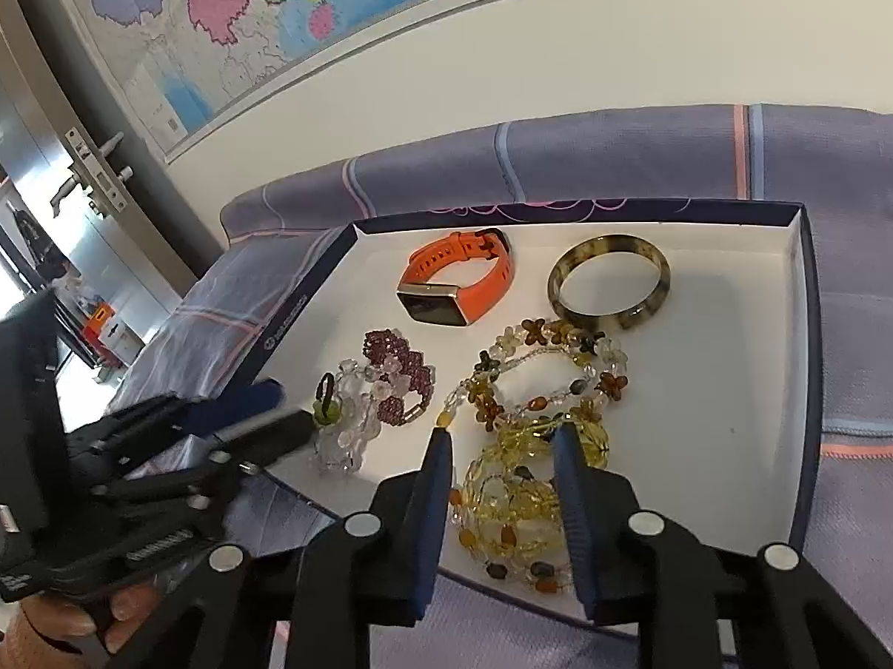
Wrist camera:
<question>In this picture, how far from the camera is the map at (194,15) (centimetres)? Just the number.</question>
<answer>31.1</answer>
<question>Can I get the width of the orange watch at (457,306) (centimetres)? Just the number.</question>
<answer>6.5</answer>
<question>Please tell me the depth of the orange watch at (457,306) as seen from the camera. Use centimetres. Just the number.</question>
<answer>23.1</answer>
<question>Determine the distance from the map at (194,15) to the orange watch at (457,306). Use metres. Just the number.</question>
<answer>0.448</answer>
